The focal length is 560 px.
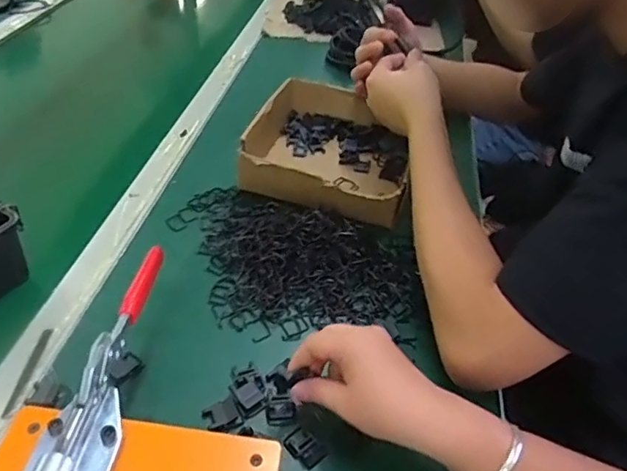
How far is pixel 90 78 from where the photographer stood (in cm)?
119.4

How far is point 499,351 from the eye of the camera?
473 mm

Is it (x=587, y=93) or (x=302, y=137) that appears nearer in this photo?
(x=587, y=93)

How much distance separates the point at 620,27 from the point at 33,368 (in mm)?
675

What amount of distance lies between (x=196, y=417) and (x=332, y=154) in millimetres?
412

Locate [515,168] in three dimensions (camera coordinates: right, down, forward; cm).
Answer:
(39.5, -13.1, 110.1)

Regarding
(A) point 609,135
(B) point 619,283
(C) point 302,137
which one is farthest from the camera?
(C) point 302,137

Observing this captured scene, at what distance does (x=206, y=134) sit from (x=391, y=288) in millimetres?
350

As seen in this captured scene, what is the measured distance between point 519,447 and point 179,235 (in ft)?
1.305

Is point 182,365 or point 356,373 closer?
point 356,373

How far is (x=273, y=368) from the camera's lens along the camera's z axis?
0.501 meters

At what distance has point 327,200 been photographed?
653 mm

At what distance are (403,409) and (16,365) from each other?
33.8cm

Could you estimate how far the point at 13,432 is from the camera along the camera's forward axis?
0.365 m

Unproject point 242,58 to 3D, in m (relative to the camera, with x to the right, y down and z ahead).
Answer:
(-0.121, -0.303, 0.937)

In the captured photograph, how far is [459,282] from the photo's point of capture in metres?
0.486

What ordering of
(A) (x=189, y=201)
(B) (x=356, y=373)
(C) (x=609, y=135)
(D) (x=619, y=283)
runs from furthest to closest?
(A) (x=189, y=201)
(C) (x=609, y=135)
(D) (x=619, y=283)
(B) (x=356, y=373)

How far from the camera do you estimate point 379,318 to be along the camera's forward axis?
56.0cm

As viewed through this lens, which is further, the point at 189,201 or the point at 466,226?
the point at 189,201

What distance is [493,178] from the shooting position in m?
1.152

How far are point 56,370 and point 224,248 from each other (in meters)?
0.204

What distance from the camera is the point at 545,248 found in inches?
20.12

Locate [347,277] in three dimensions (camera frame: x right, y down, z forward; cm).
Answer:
(3.5, 4.3, 58.1)
